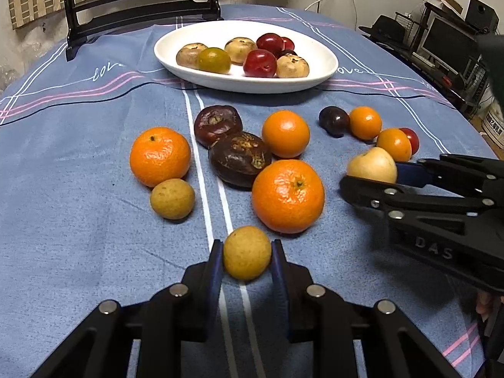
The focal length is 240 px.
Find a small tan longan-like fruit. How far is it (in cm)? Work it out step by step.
Position in the image: (246, 252)
Opposite edges: (223, 253), (271, 253)
Size in the image = 271 − 223 = 48 px
True size ≈ 2.3 cm
Distance = focal length × true size ÷ size in the image = 240 × 2.3 ÷ 48 = 11.5 cm
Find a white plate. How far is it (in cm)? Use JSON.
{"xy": [185, 39], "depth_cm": 31.6}
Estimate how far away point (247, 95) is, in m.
0.248
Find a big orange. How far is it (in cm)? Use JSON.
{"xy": [288, 196], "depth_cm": 12.8}
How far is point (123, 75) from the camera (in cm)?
24.7
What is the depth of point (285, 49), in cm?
28.6
